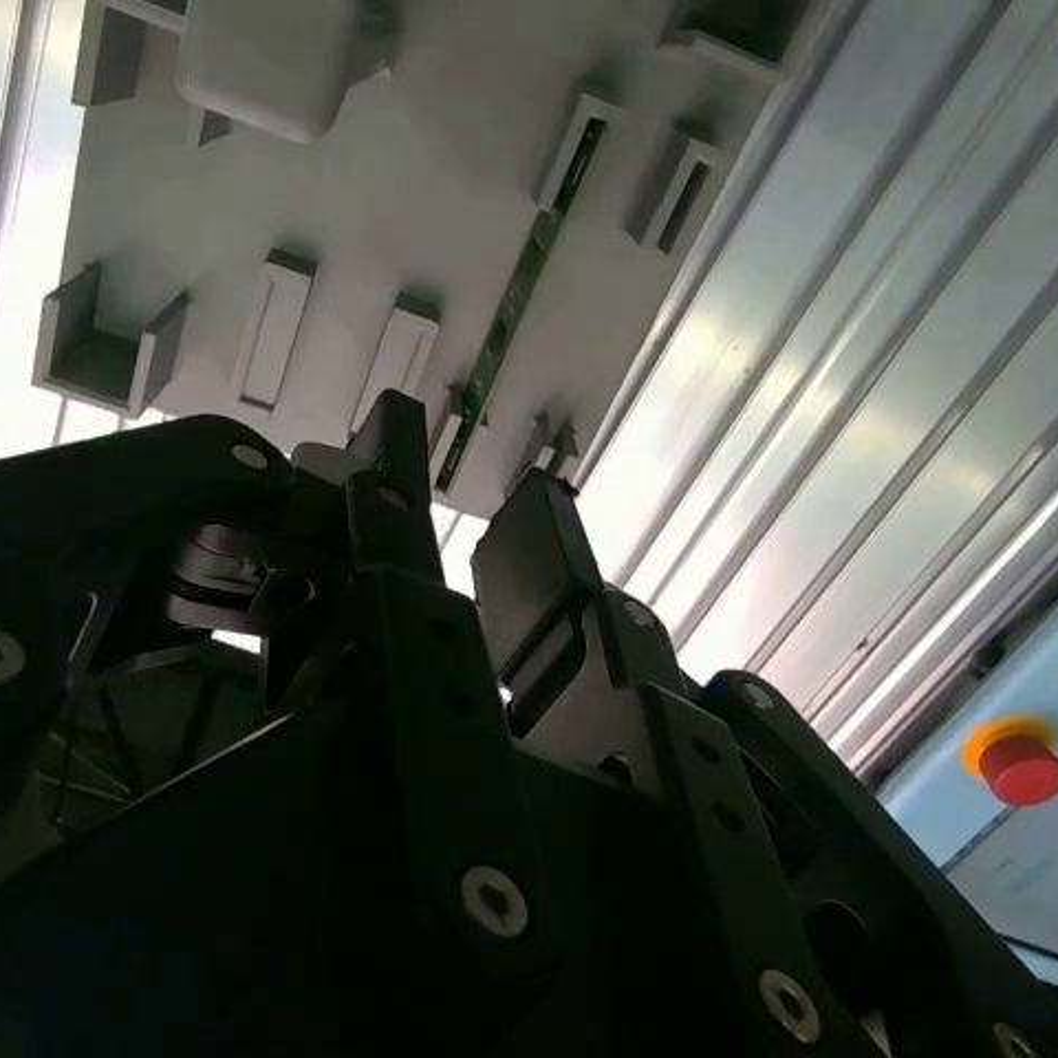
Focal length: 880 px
(1) To grasp the red button, what opening width is needed in mm? No need to be exact.
Solution: Roughly 27 mm
(2) Give me the depth of the red button. Use mm. No need to be exact.
Solution: Roughly 352 mm
